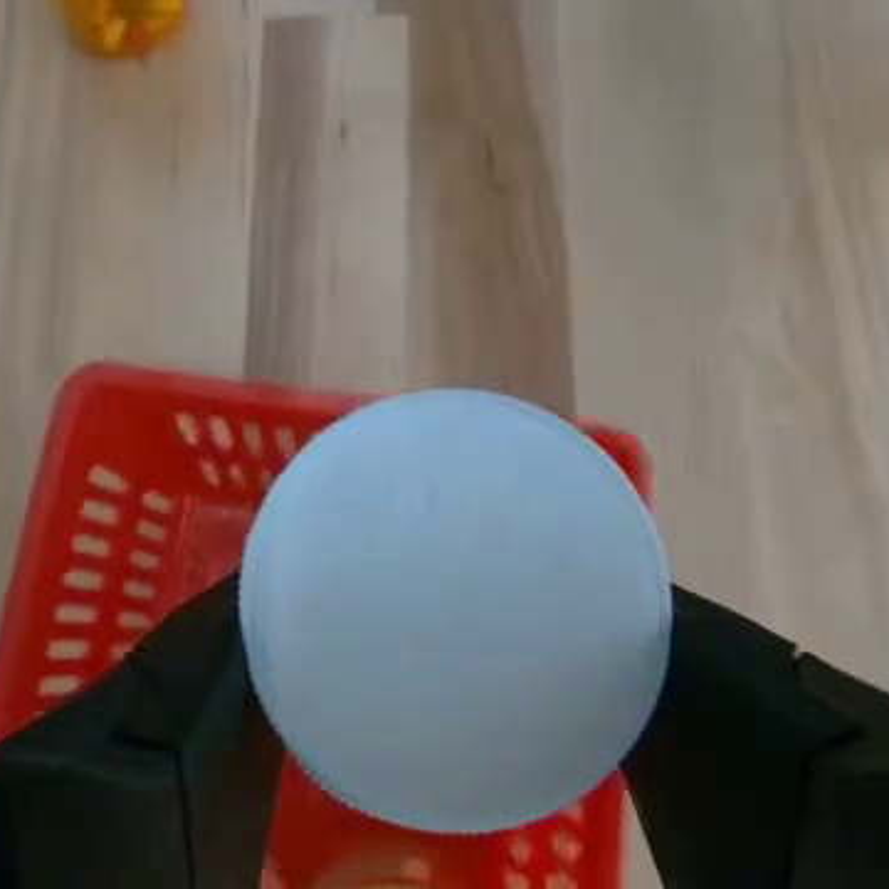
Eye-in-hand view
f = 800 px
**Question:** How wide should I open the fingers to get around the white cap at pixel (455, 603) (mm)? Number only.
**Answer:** 44

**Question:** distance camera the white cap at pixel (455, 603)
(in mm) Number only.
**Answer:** 82

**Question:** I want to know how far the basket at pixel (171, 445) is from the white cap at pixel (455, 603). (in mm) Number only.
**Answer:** 108

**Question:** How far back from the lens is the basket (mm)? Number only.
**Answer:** 175

